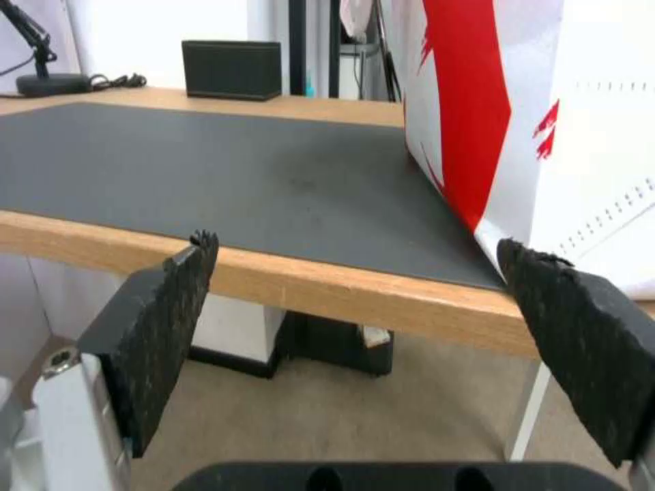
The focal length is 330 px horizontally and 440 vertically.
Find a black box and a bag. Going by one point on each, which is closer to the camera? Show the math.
Black box: at (222, 69), depth ~ 75.4 cm
Bag: at (529, 96), depth ~ 17.1 cm
Depths: 17.1 < 75.4
Answer: bag
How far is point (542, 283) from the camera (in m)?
0.10
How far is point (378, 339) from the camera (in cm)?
129.7
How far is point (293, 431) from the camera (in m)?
1.12
